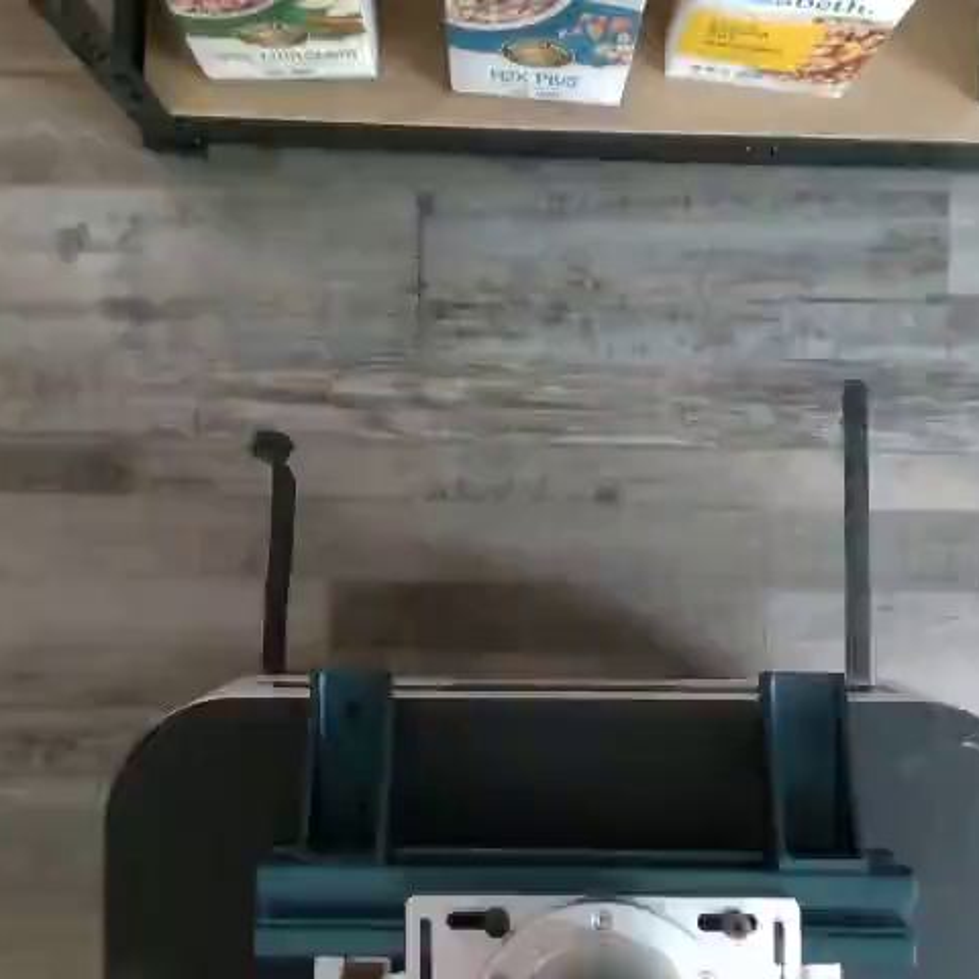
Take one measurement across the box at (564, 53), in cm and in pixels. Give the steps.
True size ~ 12.6 cm
Edge pixels: (447, 53), (633, 53)
Apparent size = 633 - 447 = 186 px
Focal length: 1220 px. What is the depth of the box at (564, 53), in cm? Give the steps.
Depth = focal length * true size / apparent size = 1220 * 12.6 / 186 = 82.6 cm
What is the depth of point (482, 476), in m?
0.993
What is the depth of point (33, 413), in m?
1.005
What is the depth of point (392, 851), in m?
0.626
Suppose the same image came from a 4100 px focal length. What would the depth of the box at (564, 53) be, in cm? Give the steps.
Depth = focal length * true size / apparent size = 4100 * 12.6 / 186 = 277.7 cm
